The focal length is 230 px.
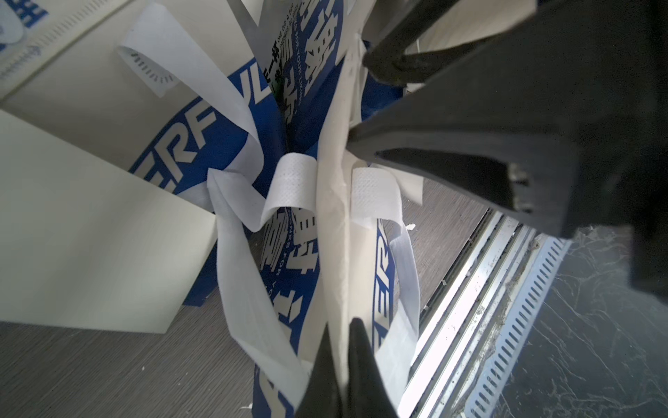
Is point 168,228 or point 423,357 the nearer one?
point 168,228

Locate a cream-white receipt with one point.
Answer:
[333,217]

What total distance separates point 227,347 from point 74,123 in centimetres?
25.2

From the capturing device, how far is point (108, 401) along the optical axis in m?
0.24

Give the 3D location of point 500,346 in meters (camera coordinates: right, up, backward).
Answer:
(0.223, -0.190, -0.325)

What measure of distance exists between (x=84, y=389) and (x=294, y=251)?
0.29 m

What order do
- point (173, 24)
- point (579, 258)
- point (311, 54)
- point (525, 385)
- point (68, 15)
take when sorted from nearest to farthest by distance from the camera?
point (68, 15) < point (173, 24) < point (311, 54) < point (525, 385) < point (579, 258)

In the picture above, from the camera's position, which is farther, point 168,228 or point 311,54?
point 311,54

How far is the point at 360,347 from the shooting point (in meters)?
0.08

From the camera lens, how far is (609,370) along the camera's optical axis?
1.123ft

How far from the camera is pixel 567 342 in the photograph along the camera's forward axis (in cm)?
34.3

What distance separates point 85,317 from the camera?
109 millimetres

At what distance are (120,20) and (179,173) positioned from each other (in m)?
0.08

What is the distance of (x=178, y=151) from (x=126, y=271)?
3.06 inches

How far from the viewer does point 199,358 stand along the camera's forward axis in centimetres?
26.6

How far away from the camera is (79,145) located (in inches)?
4.72

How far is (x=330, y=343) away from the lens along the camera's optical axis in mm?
78

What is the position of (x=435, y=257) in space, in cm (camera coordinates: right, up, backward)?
(14.0, -7.7, -34.4)
